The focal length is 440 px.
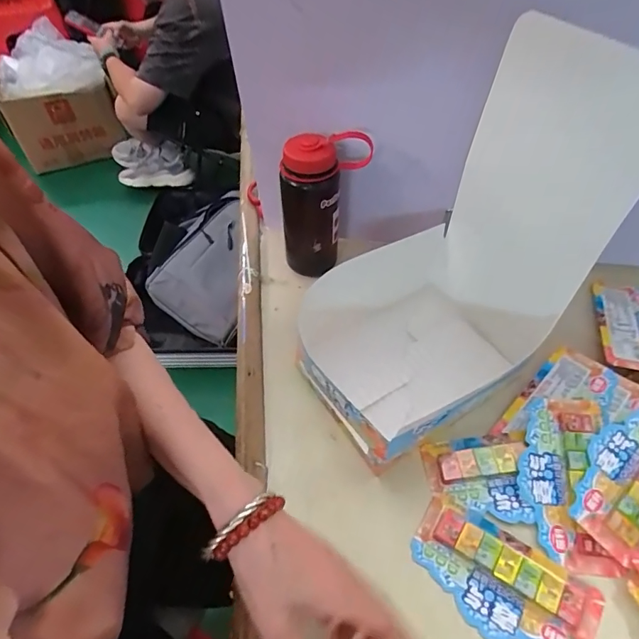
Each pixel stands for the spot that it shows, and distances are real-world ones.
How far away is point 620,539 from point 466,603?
0.137 m

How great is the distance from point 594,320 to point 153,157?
169.7cm

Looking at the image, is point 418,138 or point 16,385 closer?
point 16,385

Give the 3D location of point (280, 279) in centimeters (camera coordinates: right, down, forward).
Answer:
(-5.2, -5.3, 58.7)

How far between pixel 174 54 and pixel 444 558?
149.5 cm

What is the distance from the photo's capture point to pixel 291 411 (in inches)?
18.26

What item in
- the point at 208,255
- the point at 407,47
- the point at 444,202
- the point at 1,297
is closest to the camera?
the point at 1,297

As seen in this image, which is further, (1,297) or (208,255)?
(208,255)

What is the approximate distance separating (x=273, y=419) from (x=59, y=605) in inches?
9.70

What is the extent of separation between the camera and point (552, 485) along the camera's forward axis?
395mm

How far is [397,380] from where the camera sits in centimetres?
48.2

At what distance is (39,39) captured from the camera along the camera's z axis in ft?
5.876

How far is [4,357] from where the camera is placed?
22.1cm

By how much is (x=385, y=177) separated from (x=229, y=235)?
2.659ft

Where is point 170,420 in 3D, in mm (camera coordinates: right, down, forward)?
(-111, 75, 330)

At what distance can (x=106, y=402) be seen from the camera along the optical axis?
0.264 metres

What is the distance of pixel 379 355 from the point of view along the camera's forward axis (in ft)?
1.643

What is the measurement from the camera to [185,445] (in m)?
0.322

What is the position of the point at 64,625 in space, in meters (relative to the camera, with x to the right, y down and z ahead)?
(-0.137, 0.165, 0.239)

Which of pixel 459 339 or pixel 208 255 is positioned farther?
pixel 208 255

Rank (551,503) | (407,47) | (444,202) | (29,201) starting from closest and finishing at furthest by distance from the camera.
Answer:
(29,201), (407,47), (551,503), (444,202)

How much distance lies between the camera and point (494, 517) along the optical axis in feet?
1.292

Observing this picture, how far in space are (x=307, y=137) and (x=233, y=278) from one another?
83.5cm
